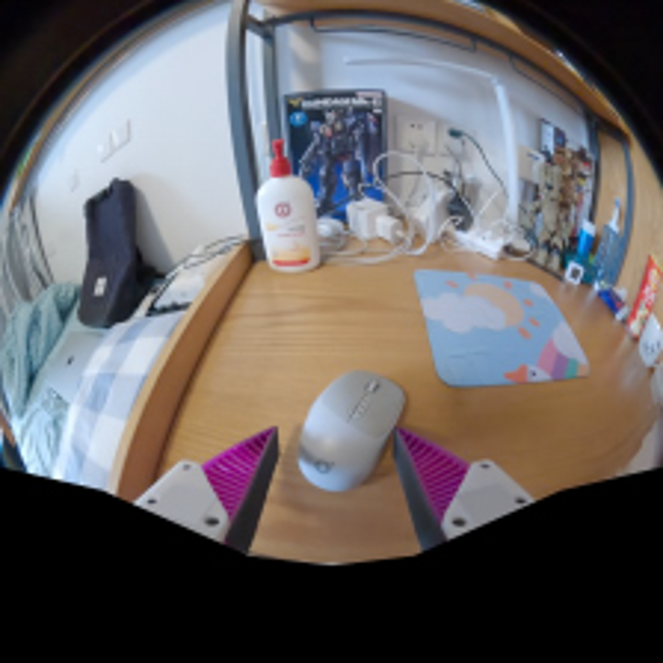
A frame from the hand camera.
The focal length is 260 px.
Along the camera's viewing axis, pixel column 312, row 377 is 0.257 m out.
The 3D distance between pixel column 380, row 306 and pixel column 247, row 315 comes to 0.176 m.
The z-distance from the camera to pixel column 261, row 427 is 0.219 m.
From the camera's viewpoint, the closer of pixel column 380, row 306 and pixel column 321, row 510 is pixel column 321, row 510.
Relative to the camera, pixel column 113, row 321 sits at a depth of 0.542 m.
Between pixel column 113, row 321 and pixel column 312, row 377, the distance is 0.677 m.
